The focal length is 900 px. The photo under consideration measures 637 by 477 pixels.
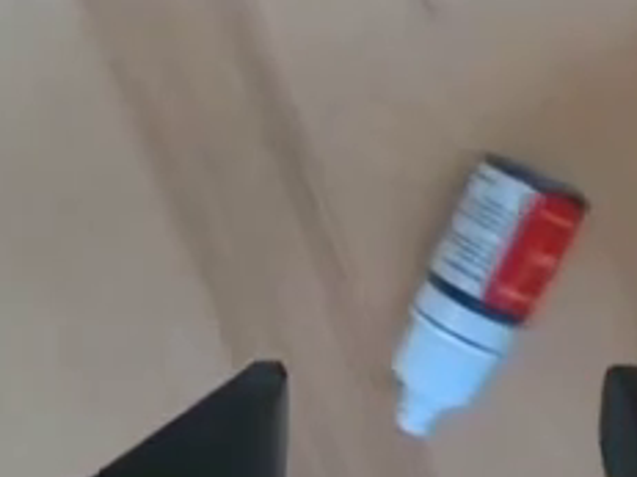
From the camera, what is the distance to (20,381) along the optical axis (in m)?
0.148

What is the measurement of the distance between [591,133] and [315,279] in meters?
0.053

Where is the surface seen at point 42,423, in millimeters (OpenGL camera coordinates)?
(-45, -31, -150)

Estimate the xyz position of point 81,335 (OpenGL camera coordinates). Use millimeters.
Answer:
(-38, -16, -147)

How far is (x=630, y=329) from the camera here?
6.40 inches

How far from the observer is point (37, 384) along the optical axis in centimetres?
14.8

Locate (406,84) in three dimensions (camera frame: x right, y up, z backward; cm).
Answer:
(1.4, 2.5, -14.4)

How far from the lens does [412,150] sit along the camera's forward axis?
0.483 ft

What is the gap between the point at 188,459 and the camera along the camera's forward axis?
74 mm

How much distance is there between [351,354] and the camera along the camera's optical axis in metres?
0.156

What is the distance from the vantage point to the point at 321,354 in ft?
0.507

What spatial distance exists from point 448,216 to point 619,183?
3.1 cm

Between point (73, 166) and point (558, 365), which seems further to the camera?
point (558, 365)

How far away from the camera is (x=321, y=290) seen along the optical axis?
0.497ft

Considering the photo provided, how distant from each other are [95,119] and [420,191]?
5.3 centimetres

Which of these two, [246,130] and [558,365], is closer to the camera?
[246,130]

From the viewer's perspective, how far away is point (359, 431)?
6.30 inches

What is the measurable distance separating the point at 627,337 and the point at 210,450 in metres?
0.110

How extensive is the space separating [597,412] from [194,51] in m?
0.098
